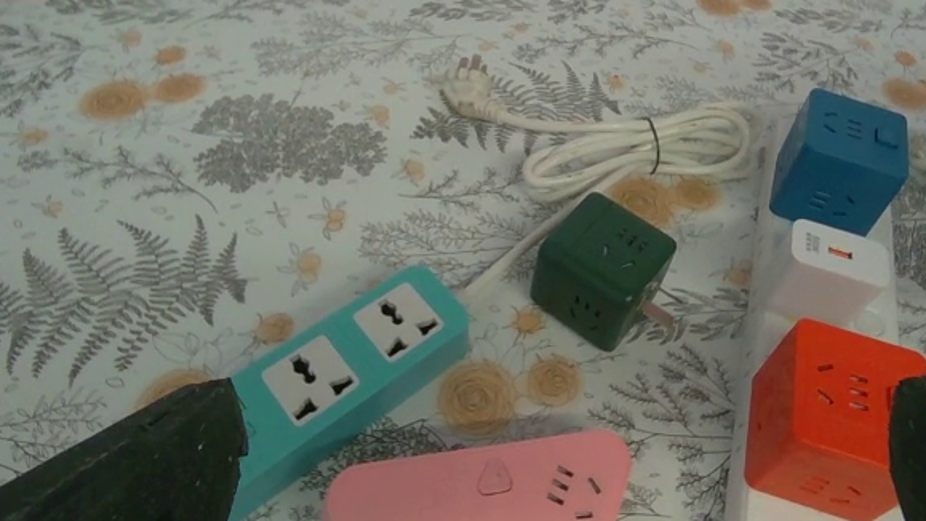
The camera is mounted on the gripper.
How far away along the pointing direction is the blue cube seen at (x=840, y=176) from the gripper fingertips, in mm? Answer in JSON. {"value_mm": 283}
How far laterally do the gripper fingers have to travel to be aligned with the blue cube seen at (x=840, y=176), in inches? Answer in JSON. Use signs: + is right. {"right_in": 6}
